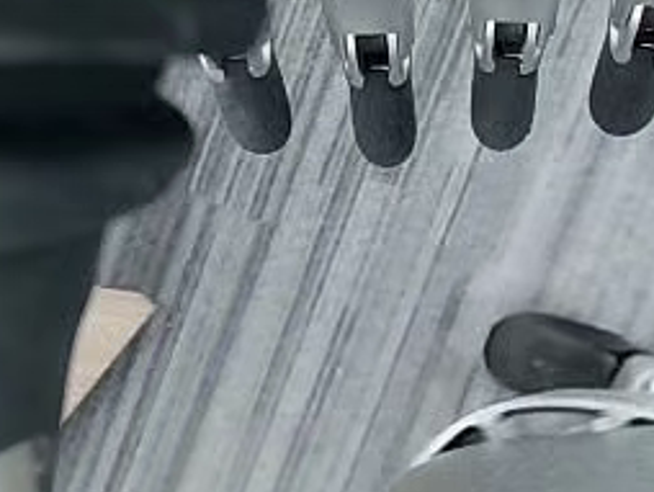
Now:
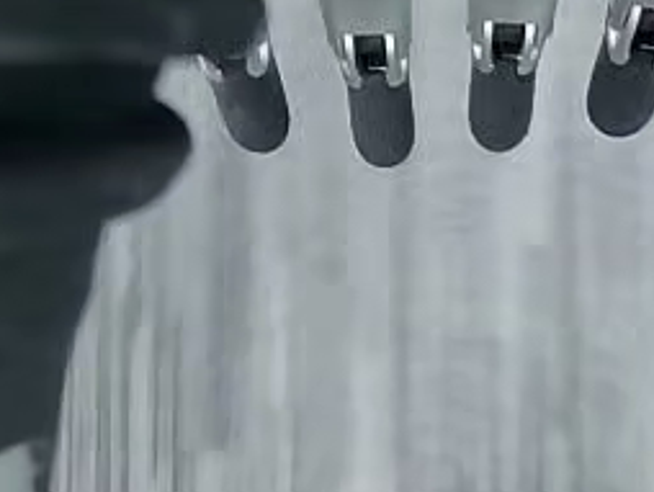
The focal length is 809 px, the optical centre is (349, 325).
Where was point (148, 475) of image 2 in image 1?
[307, 189]
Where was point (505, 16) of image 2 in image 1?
on the gripper
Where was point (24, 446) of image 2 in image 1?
on the gripper
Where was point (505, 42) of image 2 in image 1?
on the gripper
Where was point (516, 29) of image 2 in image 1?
on the gripper
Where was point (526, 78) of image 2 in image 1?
on the gripper
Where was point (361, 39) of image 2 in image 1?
on the gripper
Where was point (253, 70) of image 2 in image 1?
on the gripper
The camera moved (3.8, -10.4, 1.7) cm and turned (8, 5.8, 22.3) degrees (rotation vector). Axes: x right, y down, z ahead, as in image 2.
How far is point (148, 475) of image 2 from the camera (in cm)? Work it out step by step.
Same point in image 1: (307, 189)
Lens distortion: small
Corrected for the turn = (307, 189) rotated by (-8, -5.8, -22.3) degrees = (200, 341)
Parallax in y = 341 - 475 = -134 px
Pixels from centre = 341 - 325 = 16 px
Depth = (focal length * move down - pixels from centre * move ahead) / parallax = (809 * (-10.4) - 16 * 1.7) / (-134) = (-8413.6 - 27.2) / (-134) = -8440.8 / (-134) = 63.0 cm
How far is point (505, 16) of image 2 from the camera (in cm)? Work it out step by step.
Same point in image 1: it moves with the camera, so can't triangulate
Estimated depth ≈ 15.6 cm
